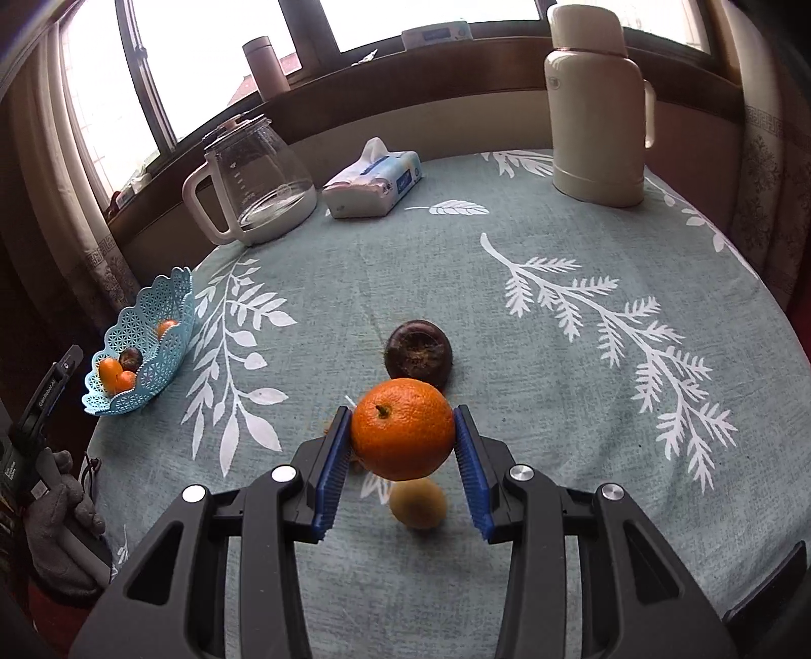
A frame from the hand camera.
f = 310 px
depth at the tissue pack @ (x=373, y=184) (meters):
0.347
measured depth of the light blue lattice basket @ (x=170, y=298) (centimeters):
33.2
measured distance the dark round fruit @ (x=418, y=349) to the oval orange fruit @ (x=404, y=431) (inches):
3.4
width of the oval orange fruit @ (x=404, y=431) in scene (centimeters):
3.6
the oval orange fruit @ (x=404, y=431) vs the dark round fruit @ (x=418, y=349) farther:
dark round fruit
